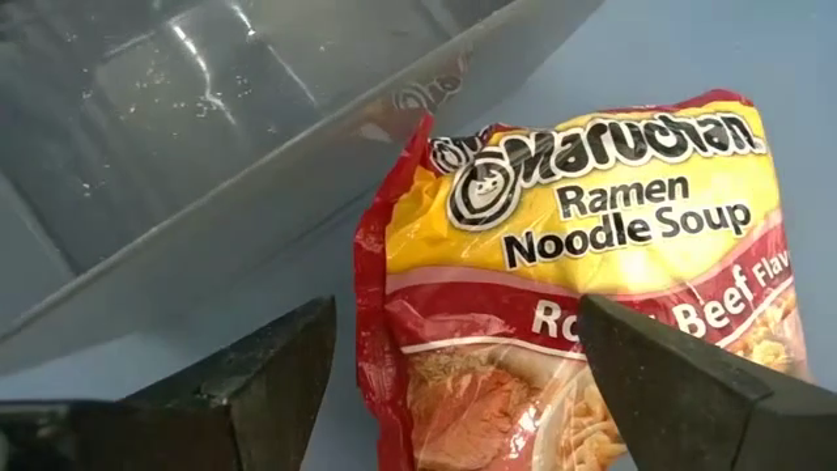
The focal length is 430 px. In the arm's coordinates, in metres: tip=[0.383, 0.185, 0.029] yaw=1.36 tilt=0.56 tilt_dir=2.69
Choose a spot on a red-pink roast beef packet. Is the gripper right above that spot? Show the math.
Red-pink roast beef packet: pixel (589, 249)
Going straight down, the gripper lands at: (461, 313)
Offset right in the picture: about 0.027 m
Offset up in the picture: about 0.014 m
Picture right, in the arm's axes = (cos(yaw), sin(yaw)) = (cos(1.36), sin(1.36)) = (0.209, 0.978)
Picture up, in the arm's axes = (-sin(yaw), cos(yaw)) = (-0.978, 0.209)
Move = offset right * picture right + offset up * picture up = 0.027 * (0.209, 0.978) + 0.014 * (-0.978, 0.209) = (-0.008, 0.029) m
New position = tip + move = (0.383, 0.185) + (-0.008, 0.029) = (0.375, 0.214) m
Distance to move = sqrt((-0.008)^2 + 0.029^2) = 0.030 m
Lined up (within 0.02 m)? 0.030 >= 0.02, so no
